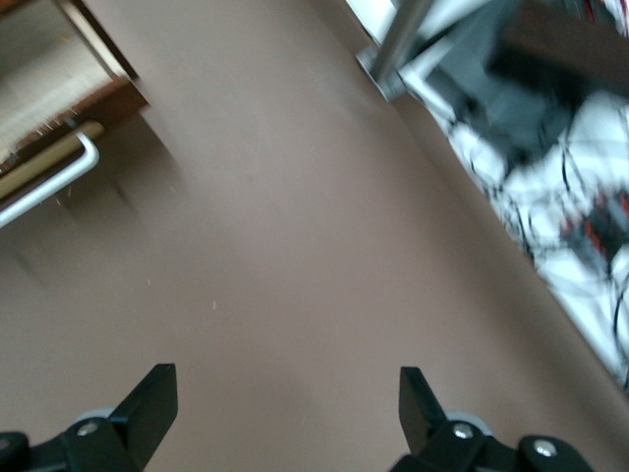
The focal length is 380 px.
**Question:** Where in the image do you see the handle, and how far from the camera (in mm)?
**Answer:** (55, 179), 413 millimeters

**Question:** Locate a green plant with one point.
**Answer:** I don't see the green plant anywhere in the frame.

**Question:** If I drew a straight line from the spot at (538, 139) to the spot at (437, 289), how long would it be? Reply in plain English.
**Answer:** Straight line: 275 millimeters.

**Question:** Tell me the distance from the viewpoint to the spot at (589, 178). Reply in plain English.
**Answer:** Roughly 577 millimeters.

